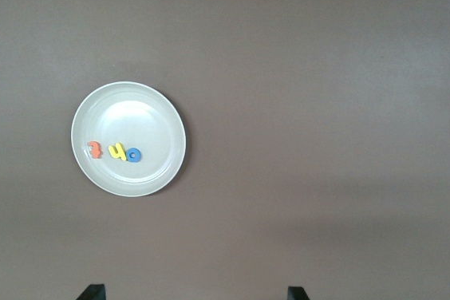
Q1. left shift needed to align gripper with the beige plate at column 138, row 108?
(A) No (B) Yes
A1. (B)

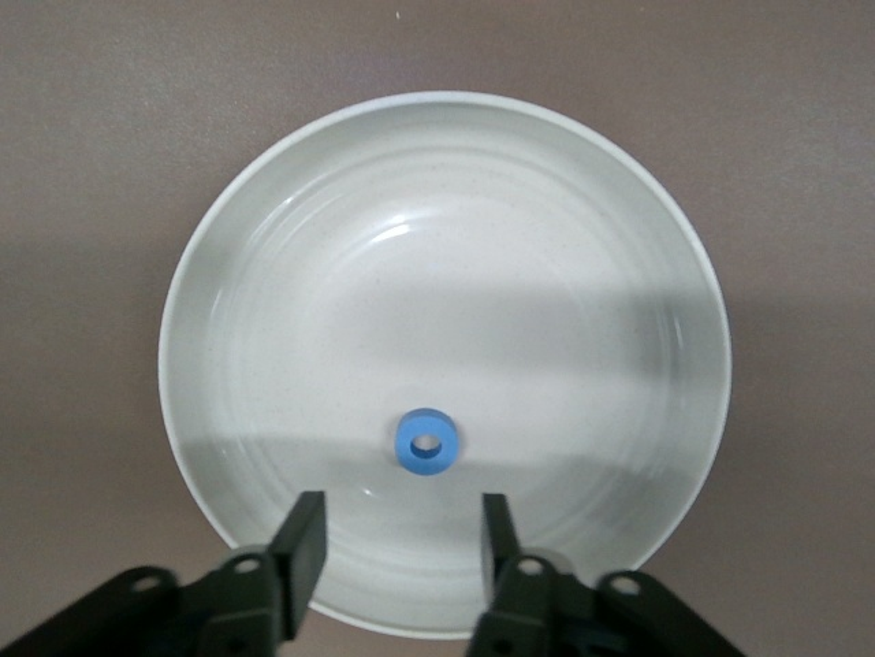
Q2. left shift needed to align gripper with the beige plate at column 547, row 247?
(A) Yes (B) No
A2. (B)

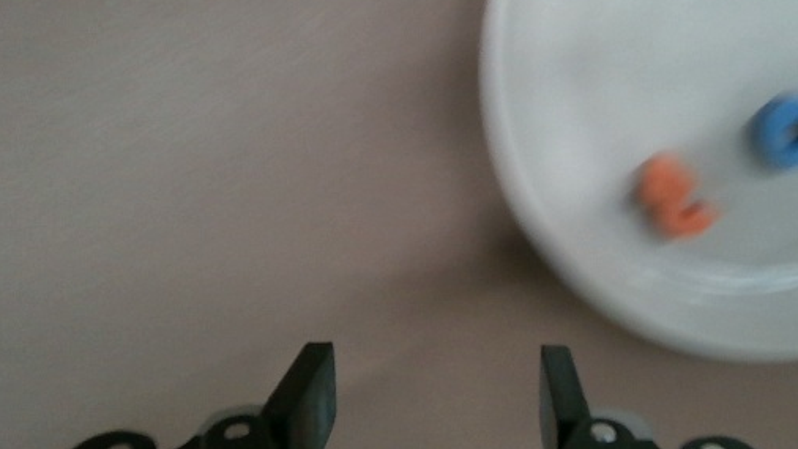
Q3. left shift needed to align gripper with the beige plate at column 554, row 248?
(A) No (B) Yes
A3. (A)

